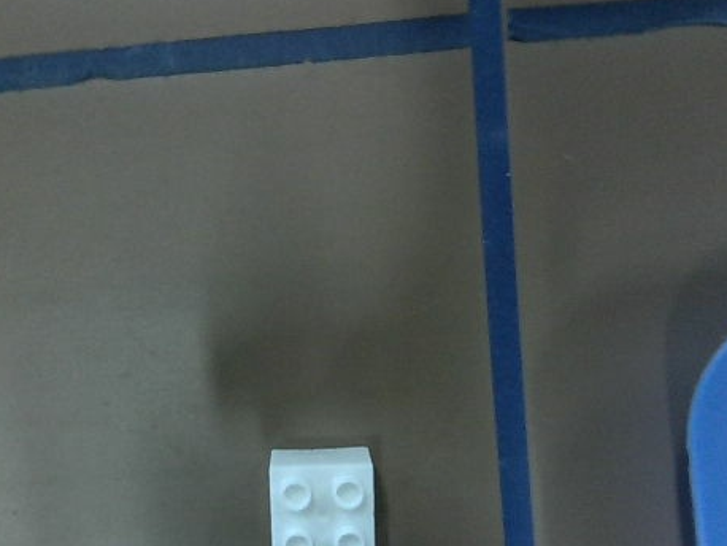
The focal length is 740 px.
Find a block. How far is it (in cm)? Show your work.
Location: (324, 507)
Opposite edges: (270, 509), (375, 506)
Size in pixels = √((375 − 270)² + (509 − 506)²) = 105 px
Real size ≈ 3.2 cm
Depth = focal length × real size / size in pixels = 740 × 3.2 / 105 = 22.6 cm
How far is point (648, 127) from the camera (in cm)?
22.5
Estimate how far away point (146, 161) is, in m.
0.225
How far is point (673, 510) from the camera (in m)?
0.240
